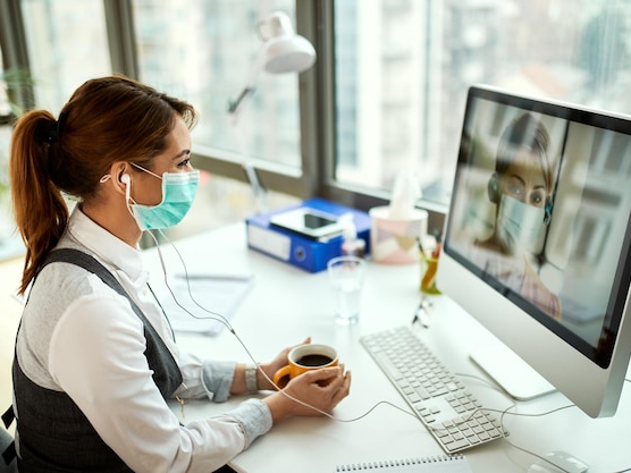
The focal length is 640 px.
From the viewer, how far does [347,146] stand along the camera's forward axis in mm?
2268

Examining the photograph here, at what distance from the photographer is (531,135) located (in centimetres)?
113

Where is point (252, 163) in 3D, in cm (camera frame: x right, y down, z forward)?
(-24, -28, 247)

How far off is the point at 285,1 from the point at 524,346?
165 cm

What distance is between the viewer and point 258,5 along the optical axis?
8.11ft

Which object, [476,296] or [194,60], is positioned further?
[194,60]

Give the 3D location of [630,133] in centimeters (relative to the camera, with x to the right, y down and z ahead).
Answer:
(46, -15, 91)

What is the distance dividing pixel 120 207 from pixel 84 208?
64mm

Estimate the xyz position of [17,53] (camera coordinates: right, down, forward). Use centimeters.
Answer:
(-157, -96, 338)

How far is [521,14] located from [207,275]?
3.62 ft

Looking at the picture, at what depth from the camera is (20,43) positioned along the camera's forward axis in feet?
11.0

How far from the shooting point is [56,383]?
3.34 feet

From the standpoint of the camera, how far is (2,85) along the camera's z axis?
3.10m

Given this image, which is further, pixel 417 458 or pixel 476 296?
pixel 476 296

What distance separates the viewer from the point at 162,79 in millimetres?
2998

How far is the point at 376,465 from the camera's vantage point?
3.21ft

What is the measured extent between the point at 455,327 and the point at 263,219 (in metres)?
0.72

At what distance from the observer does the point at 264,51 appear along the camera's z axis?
1755 mm

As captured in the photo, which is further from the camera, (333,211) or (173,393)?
(333,211)

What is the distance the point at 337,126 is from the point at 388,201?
36 cm

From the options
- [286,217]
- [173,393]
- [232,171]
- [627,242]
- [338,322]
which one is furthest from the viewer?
[232,171]

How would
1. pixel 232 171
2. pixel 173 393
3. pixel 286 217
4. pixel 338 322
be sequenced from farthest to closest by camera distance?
pixel 232 171 → pixel 286 217 → pixel 338 322 → pixel 173 393

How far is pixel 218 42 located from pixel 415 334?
1.82 metres
